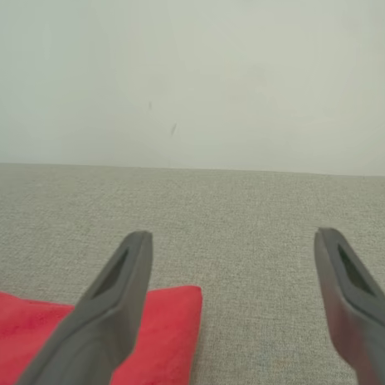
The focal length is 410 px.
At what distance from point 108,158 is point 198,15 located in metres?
0.256

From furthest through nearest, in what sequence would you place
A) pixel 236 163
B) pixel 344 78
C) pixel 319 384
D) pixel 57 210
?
pixel 236 163
pixel 344 78
pixel 57 210
pixel 319 384

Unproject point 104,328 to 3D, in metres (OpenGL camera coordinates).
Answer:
(-0.017, -0.027, -0.081)

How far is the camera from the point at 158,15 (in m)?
0.580

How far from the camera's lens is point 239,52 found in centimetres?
57.7

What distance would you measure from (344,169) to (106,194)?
0.371 meters

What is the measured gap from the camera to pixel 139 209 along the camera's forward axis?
0.388 meters

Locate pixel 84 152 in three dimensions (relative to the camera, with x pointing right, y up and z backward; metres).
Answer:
(-0.169, 0.061, -0.684)

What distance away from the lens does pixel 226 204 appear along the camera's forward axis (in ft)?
1.269

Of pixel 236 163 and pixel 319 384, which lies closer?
pixel 319 384

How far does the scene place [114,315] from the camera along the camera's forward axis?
0.275ft

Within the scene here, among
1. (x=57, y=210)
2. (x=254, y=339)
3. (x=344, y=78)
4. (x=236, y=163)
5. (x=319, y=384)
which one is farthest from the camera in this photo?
(x=236, y=163)

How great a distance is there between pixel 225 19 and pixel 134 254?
0.527 metres

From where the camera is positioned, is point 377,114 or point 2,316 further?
point 377,114

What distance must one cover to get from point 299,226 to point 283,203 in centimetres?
4.5

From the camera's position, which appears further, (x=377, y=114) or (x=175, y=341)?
(x=377, y=114)

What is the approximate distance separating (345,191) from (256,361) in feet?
0.798

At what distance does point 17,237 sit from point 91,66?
1.151ft

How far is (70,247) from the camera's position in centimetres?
33.4

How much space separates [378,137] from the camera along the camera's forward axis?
1.907ft

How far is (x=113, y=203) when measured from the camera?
40.1 centimetres

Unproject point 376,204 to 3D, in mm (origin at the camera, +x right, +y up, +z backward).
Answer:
(178, -11, -378)

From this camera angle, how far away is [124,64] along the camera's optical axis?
0.615 metres
